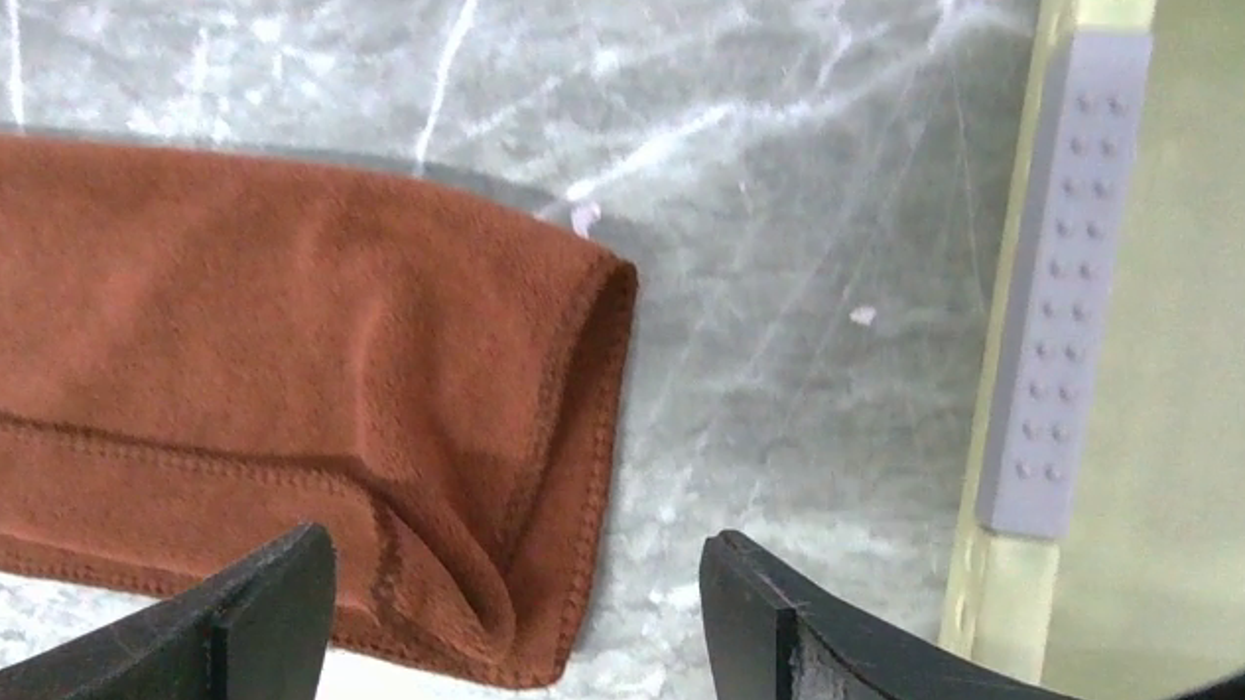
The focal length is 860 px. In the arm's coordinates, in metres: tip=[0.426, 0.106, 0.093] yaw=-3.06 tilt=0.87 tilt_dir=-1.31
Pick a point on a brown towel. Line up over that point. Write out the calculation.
Brown towel: at (77, 359)
Spot straight below the gripper: (592, 508)
Gap right in the picture ≈ -0.160 m
Gap up in the picture ≈ 0.042 m
Picture right, in the arm's axes = (cos(yaw), sin(yaw)) = (cos(-3.06), sin(-3.06)) = (-0.997, -0.082)
Picture up, in the arm's axes = (-sin(yaw), cos(yaw)) = (0.082, -0.997)
Move = gap right × picture right + gap up × picture up = -0.160 × (-0.997, -0.082) + 0.042 × (0.082, -0.997) = (0.163, -0.029) m
Goal = tip + move = (0.426, 0.106) + (0.163, -0.029) = (0.589, 0.077) m
Distance to move = √(0.163² + (-0.029)²) = 0.166 m
Lined up before moving (within 0.02 m)? 0.166 ≥ 0.02, so no
